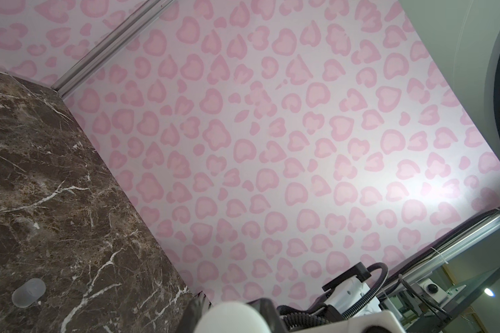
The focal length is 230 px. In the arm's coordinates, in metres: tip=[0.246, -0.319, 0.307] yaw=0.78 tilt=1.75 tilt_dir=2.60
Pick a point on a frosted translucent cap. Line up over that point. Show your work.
Frosted translucent cap: at (29, 293)
Where the gripper would land: below the picture
Gap right in the picture ~ -0.055 m
Gap up in the picture ~ 0.186 m
Picture right, in the arm's axes = (cos(yaw), sin(yaw)) = (cos(0.78), sin(0.78)) = (0.711, 0.703)
Picture up, in the arm's axes = (-sin(yaw), cos(yaw)) = (-0.703, 0.711)
Move = gap right * picture right + gap up * picture up = -0.055 * (0.711, 0.703) + 0.186 * (-0.703, 0.711) = (-0.170, 0.094) m
New position = tip + move = (0.246, -0.319) + (-0.170, 0.094) = (0.076, -0.225) m
Distance to move = sqrt((-0.170)**2 + 0.094**2) = 0.194 m
Lined up already (within 0.02 m)? 0.194 >= 0.02, so no
